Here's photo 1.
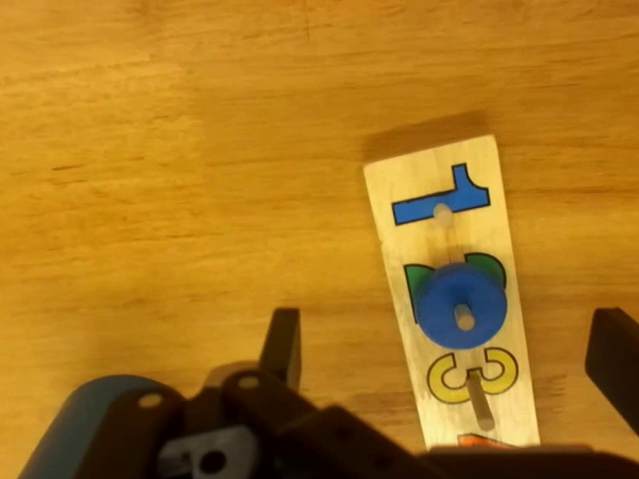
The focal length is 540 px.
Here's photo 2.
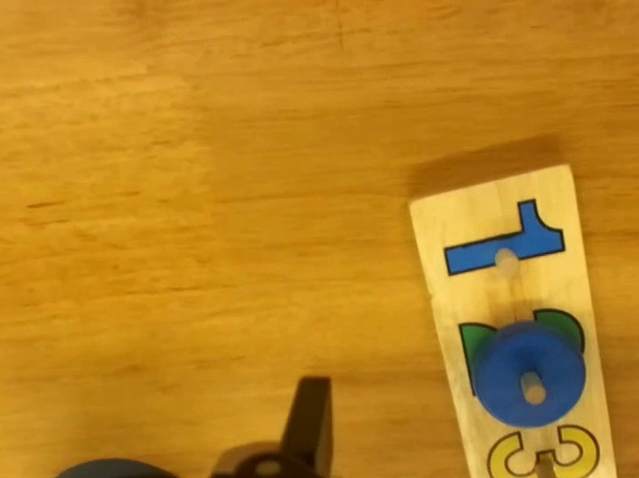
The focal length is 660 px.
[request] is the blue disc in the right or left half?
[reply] right
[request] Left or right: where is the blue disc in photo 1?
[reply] right
